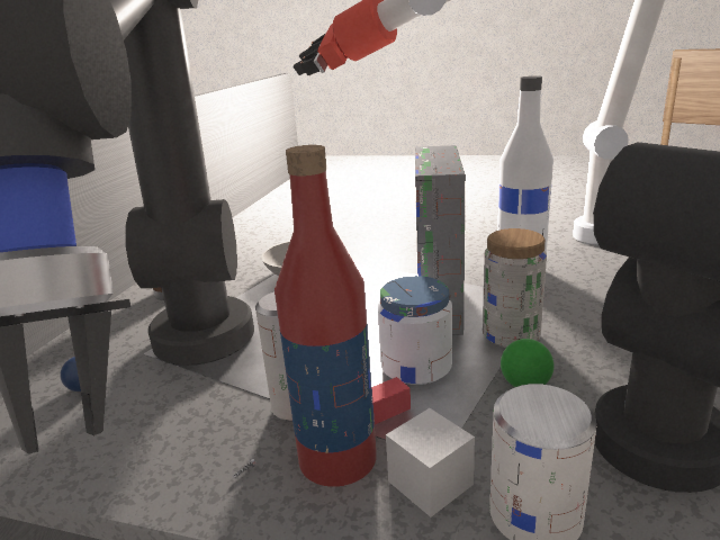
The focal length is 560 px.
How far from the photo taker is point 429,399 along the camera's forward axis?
2.012 ft

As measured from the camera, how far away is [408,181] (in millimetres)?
1453

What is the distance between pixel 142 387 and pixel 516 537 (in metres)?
0.460

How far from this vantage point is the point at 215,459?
1.809 feet

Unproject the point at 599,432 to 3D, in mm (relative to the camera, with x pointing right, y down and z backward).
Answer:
(223, 151, -518)

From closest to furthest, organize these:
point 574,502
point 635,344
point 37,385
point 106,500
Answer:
point 574,502 → point 635,344 → point 106,500 → point 37,385

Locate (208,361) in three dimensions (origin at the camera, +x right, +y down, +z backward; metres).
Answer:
(-0.192, 0.117, -0.707)

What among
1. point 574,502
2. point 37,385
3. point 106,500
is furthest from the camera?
point 37,385

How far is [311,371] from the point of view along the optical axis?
18.10 inches

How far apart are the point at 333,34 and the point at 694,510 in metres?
0.752

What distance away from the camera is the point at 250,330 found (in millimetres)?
751

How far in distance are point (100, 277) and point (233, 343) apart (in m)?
0.385

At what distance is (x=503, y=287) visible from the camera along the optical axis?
2.170 ft

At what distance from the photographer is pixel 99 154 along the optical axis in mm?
992

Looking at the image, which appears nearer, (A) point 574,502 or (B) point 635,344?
(A) point 574,502

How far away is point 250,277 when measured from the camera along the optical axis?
95.5 centimetres

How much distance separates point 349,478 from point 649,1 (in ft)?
2.660

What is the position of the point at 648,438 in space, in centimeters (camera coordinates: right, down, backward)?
(25.4, 14.8, -49.0)

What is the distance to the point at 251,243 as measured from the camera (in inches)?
43.56

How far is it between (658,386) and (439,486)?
0.668ft

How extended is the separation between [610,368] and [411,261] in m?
0.403

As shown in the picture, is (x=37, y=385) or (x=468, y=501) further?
(x=37, y=385)

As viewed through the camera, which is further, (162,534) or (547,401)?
(162,534)
